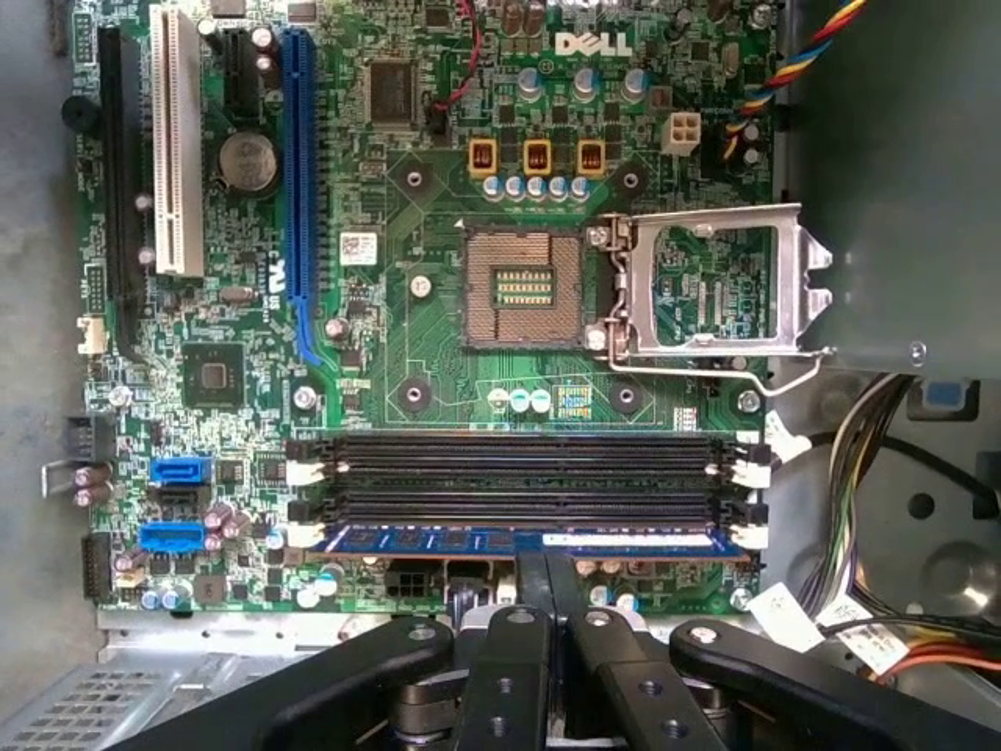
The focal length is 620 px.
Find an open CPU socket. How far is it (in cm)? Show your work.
Location: (530, 288)
Opposite edges: (523, 230), (523, 348)
Size in pixels = 348 - 230 = 118 px
Physical size ≈ 4.1 cm
Distance = focal length · physical size / size in pixels = 620 · 4.1 / 118 = 21.5 cm
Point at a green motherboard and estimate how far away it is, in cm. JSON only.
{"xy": [424, 360], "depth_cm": 21.9}
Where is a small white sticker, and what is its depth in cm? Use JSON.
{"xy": [357, 244], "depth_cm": 21.6}
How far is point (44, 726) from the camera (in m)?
0.189
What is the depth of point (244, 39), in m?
0.203
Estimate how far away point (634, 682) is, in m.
0.092
